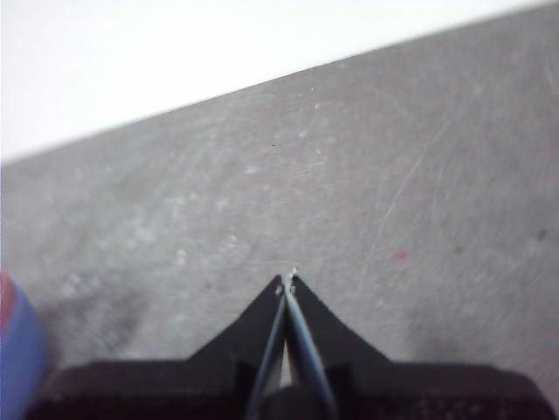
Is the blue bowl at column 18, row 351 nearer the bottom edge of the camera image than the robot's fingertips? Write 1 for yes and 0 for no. 1.
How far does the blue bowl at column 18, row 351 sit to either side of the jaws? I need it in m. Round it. Left by 0.17 metres.
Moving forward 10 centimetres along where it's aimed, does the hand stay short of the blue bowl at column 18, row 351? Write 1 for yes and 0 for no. 0
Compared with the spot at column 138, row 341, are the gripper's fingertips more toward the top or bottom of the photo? Top.
